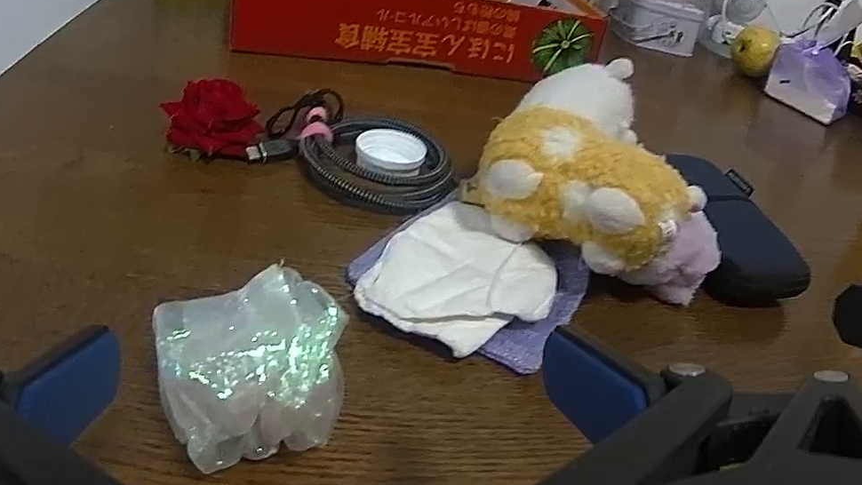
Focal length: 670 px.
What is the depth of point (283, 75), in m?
0.510
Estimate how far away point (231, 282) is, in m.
0.287
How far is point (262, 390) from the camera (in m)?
0.181
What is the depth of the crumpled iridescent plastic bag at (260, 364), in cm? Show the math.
Actual size ~ 5.5 cm
Edge pixels: (158, 390), (338, 345)
Apparent size = sqrt((338 - 158)**2 + (390 - 345)**2) = 186 px
Depth = focal length * actual size / apparent size = 670 * 5.5 / 186 = 19.8 cm
